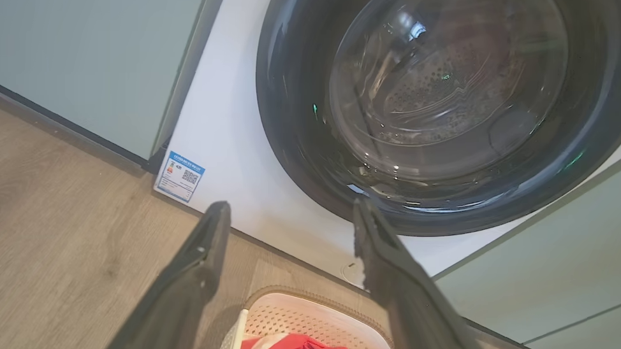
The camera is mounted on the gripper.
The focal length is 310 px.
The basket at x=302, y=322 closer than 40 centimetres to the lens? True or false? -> False
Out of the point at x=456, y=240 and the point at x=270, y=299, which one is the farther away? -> The farther one is the point at x=456, y=240.
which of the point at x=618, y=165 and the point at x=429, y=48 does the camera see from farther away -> That's the point at x=618, y=165.
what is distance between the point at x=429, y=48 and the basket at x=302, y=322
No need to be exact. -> Around 47 centimetres.
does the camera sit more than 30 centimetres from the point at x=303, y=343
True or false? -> True
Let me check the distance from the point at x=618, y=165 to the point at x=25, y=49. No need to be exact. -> approx 94 centimetres
